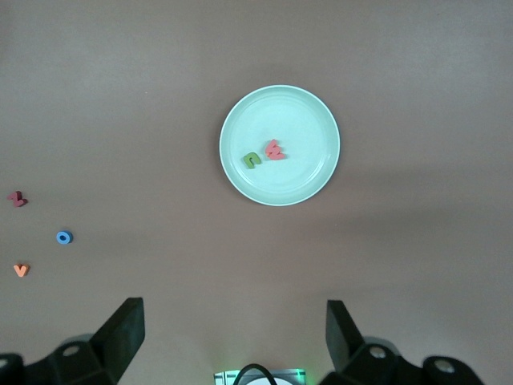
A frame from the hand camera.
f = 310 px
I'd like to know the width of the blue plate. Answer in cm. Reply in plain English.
Somewhere near 19.7 cm.
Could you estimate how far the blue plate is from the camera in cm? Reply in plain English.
Looks like 51.4 cm.
